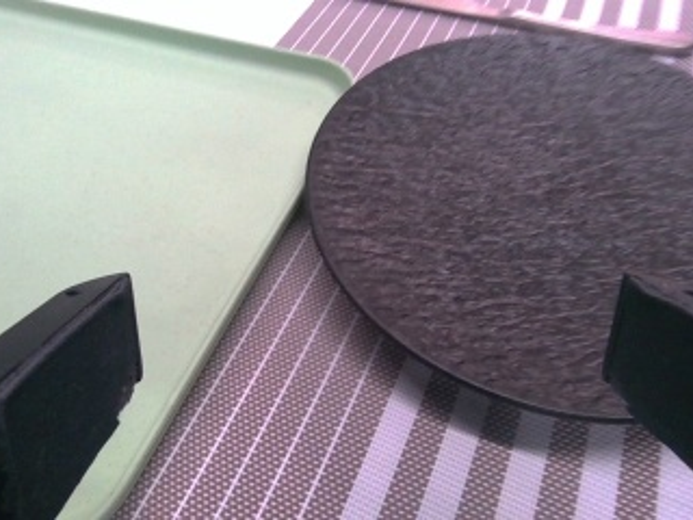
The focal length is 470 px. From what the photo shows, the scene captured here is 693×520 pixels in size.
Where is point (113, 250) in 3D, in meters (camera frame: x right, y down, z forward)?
(-0.110, -0.005, 0.217)

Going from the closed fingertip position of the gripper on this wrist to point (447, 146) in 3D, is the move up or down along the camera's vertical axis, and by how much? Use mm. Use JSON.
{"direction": "up", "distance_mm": 61}

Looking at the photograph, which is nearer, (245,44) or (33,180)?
(33,180)

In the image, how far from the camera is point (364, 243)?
0.626 ft

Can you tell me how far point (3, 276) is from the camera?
0.689ft

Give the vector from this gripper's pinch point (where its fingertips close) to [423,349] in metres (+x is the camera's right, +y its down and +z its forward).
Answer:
(0.022, 0.024, 0.049)

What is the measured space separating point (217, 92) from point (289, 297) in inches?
5.83

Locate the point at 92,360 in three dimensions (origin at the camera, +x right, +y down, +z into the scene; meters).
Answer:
(-0.041, 0.016, 0.073)

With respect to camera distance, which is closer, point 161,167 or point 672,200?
point 672,200

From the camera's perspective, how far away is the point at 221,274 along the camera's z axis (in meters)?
0.209

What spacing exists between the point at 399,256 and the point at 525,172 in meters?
0.079

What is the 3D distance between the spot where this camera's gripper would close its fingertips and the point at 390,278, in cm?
7.1

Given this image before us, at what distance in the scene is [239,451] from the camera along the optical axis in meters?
0.167

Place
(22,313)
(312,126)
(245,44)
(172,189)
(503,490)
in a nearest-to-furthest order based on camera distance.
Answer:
1. (503,490)
2. (22,313)
3. (172,189)
4. (312,126)
5. (245,44)

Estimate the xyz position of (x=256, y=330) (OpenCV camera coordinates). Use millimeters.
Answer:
(-37, 29, 193)

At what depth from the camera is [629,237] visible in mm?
199

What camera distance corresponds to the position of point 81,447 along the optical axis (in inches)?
2.77

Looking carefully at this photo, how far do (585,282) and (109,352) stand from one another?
172 mm

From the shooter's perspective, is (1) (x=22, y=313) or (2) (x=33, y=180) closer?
(1) (x=22, y=313)

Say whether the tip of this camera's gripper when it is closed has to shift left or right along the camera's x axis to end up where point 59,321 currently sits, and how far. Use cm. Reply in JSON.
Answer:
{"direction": "left", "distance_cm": 4.7}

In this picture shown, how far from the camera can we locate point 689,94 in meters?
0.233

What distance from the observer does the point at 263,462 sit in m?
0.165

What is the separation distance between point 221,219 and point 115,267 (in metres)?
0.053

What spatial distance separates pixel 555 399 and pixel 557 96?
0.163m

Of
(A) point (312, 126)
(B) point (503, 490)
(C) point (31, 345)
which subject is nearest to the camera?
(C) point (31, 345)

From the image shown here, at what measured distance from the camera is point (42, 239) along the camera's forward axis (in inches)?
8.73

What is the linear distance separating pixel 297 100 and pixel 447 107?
3.37 inches
